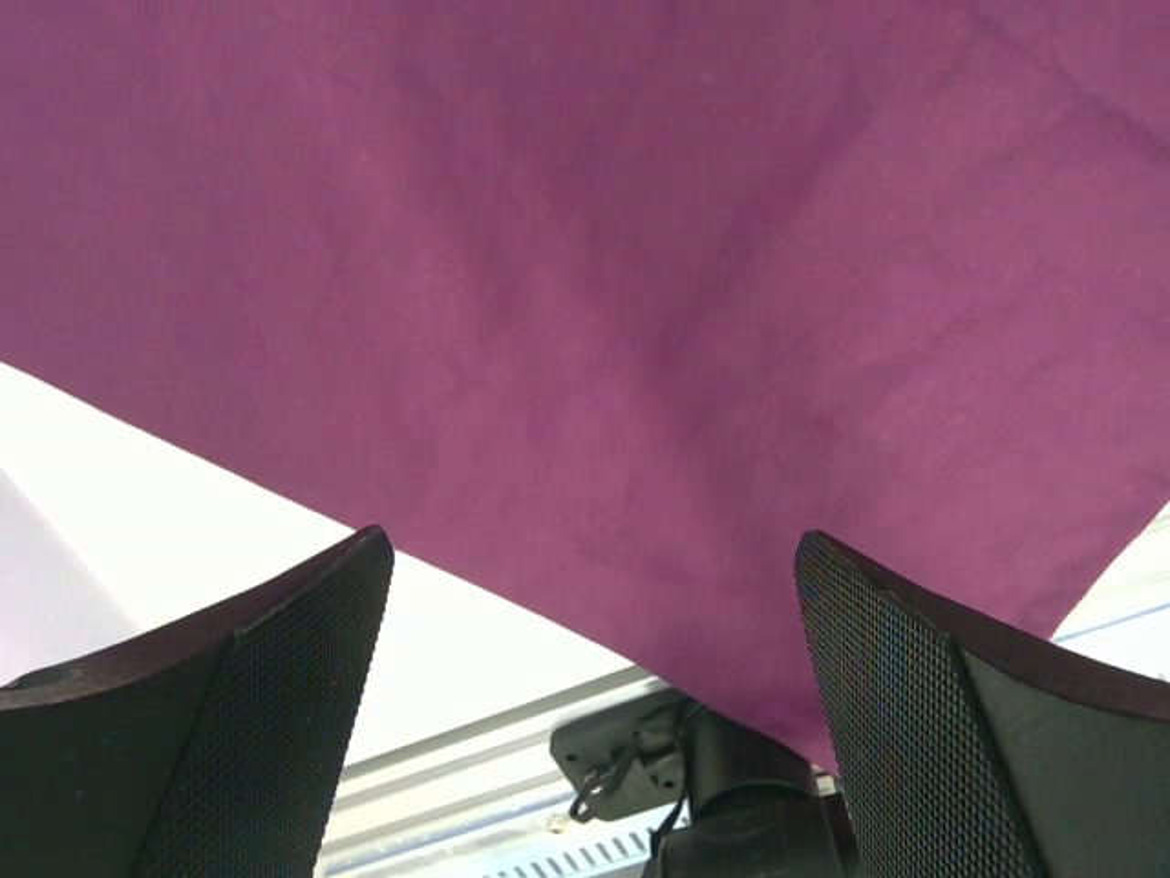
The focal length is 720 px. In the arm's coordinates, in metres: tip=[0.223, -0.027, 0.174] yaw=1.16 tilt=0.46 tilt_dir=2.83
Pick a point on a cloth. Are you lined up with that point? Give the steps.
Cloth: pixel (604, 300)
Spot straight below the gripper: (614, 335)
Error right in the picture: about -0.004 m
Error up in the picture: about 0.015 m
Picture right, in the arm's axes = (cos(yaw), sin(yaw)) = (cos(1.16), sin(1.16)) = (0.399, 0.917)
Picture up, in the arm's axes = (-sin(yaw), cos(yaw)) = (-0.917, 0.399)
Move = error right * picture right + error up * picture up = -0.004 * (0.399, 0.917) + 0.015 * (-0.917, 0.399) = (-0.015, 0.002) m
New position = tip + move = (0.223, -0.027) + (-0.015, 0.002) = (0.208, -0.025) m
Length of the move = sqrt((-0.015)^2 + 0.002^2) = 0.015 m
Lined up (within 0.02 m)? 0.015 < 0.02, so yes
